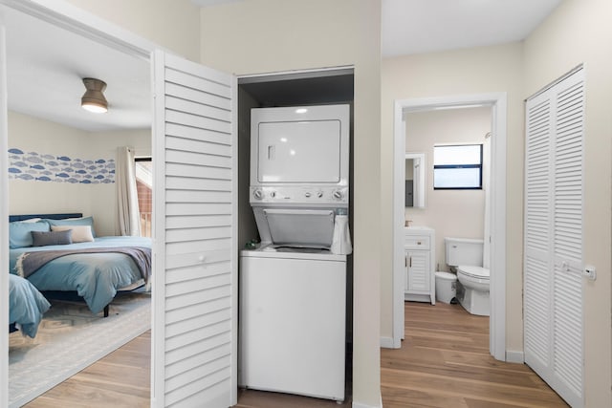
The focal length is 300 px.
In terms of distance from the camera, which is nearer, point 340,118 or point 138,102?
point 340,118

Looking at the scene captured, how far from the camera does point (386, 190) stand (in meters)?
2.74

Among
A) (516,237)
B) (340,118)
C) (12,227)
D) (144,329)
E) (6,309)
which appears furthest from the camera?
(12,227)

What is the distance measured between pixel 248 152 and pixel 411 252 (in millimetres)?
2412

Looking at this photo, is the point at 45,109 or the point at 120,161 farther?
the point at 120,161

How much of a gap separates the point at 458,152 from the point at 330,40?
302 cm

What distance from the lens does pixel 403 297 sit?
9.04 ft

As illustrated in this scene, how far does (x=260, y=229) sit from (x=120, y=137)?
4.86 metres

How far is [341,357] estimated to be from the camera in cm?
189

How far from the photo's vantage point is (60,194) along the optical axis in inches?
204

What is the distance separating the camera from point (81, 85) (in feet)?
11.5

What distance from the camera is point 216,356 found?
184 centimetres

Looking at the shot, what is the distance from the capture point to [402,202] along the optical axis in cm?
275

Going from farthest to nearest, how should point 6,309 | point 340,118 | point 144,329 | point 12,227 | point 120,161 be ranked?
point 120,161
point 12,227
point 144,329
point 340,118
point 6,309

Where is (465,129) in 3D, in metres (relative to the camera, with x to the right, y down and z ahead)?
(2.15, -1.01, 4.08)

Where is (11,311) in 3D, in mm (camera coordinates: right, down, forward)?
(-2293, 835, 2355)

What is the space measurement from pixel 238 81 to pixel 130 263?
2815 mm

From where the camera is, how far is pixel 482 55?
2.52m

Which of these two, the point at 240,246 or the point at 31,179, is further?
the point at 31,179

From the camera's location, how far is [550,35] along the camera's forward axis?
2.09 m

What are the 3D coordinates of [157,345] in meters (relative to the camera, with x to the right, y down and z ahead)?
(-0.79, 0.75, 1.60)

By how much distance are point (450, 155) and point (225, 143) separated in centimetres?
338

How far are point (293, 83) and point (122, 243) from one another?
3.66 meters
